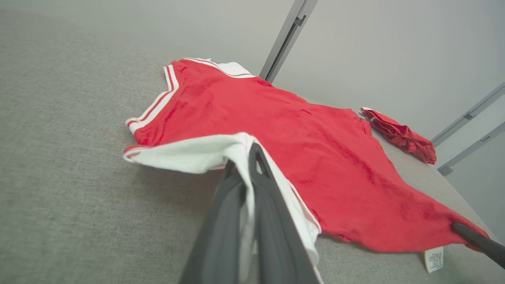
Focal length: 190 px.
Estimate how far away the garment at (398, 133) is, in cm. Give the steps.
Real size ≈ 5.0 cm
Opposite edges: (392, 143), (404, 125)
Size in pixels = √((404 − 392)² + (143 − 125)²) = 22 px
Distance from the camera = focal length × real size / size in pixels = 190 × 5.0 / 22 = 43.2 cm
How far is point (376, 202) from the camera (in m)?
0.266
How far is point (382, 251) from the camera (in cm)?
21.9
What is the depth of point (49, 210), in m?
0.129
